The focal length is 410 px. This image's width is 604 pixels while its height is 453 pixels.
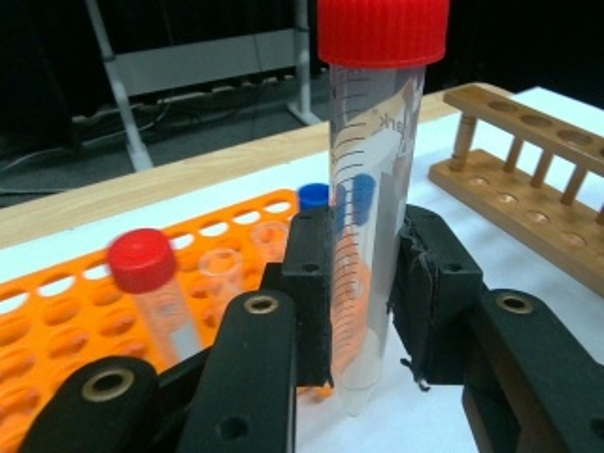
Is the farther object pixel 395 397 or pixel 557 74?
pixel 557 74

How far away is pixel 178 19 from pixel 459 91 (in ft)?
5.78

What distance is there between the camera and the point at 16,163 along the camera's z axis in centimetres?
168.7

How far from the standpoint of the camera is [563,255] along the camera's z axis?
28.2 cm

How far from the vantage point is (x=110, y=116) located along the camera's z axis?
2015mm

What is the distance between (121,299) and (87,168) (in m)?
1.63

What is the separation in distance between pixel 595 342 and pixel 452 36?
50.93 inches

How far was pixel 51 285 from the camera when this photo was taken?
0.809 feet

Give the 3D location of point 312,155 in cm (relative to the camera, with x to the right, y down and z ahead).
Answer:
(1.2, -7.3, 42.5)

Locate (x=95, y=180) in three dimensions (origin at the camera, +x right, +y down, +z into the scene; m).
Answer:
(-0.775, -0.174, 1.584)

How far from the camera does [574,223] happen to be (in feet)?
1.00

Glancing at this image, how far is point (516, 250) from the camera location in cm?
30.6

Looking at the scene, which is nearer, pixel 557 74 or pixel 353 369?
pixel 353 369

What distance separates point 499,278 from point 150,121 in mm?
1879

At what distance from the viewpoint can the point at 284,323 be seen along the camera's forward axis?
0.06 meters

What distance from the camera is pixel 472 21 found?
3.944ft

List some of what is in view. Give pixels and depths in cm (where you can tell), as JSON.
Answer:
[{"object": "wooden rack", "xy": [586, 199]}, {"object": "clear red-capped tube", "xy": [369, 189]}, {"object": "orange rack", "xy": [10, 331], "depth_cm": 20.8}]

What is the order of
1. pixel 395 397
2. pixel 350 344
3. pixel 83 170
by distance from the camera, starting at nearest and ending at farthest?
pixel 350 344, pixel 395 397, pixel 83 170
